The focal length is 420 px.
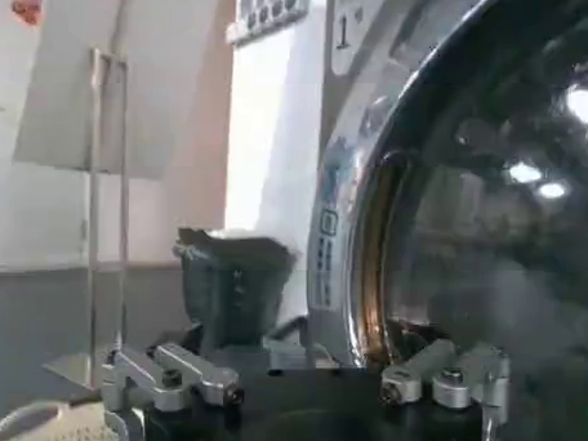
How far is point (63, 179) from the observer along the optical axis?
292.5 centimetres

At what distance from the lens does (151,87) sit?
1.435 metres

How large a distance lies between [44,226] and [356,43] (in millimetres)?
3061

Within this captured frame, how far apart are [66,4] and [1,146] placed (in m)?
1.992

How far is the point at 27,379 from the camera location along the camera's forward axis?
1236 mm

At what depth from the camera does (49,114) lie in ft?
3.904

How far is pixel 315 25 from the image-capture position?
1637 millimetres

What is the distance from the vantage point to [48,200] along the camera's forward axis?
113.20 inches

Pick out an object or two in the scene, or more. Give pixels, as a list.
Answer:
- door [533,217]

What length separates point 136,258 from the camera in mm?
3127

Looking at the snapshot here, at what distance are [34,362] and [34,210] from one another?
181.0cm

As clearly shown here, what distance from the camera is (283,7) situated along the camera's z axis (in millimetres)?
1745

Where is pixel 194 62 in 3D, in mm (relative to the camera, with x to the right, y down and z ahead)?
(-373, -585, 1555)

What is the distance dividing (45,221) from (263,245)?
2009mm

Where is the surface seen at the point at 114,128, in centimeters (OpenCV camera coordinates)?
(-59.1, -30.2, 135.8)

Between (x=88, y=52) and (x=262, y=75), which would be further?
(x=262, y=75)

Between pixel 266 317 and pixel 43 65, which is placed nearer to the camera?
pixel 43 65

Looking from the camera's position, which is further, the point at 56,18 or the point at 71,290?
the point at 71,290
